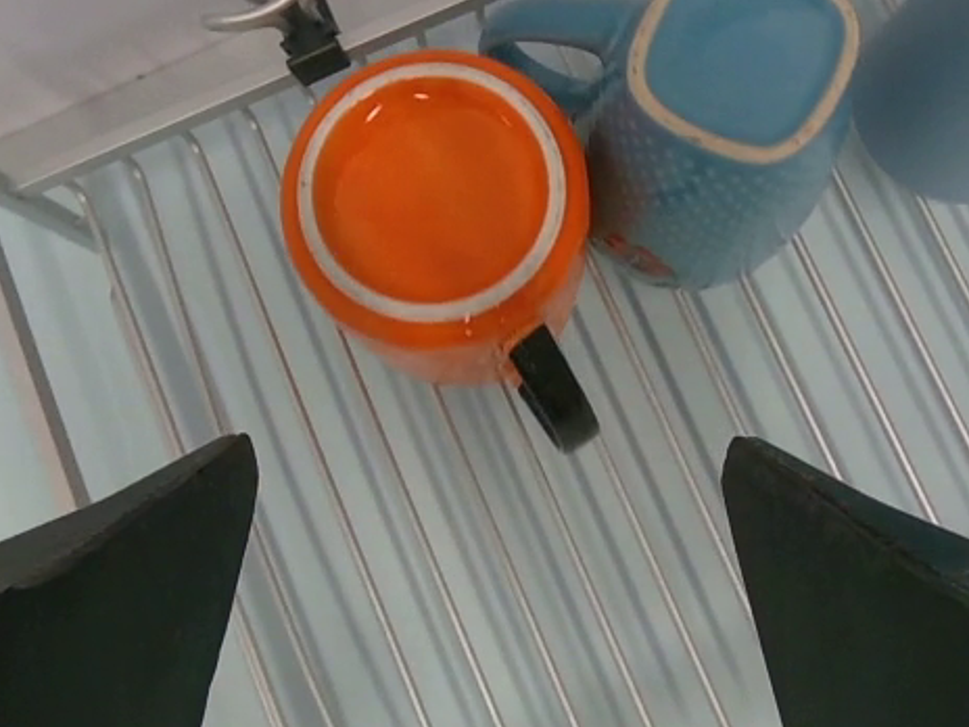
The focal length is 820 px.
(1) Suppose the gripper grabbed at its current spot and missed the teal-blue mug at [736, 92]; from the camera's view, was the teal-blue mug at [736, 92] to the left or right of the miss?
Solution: right
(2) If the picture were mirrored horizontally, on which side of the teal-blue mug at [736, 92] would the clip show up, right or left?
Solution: right
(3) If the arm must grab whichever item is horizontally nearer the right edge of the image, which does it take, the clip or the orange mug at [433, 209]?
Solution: the orange mug
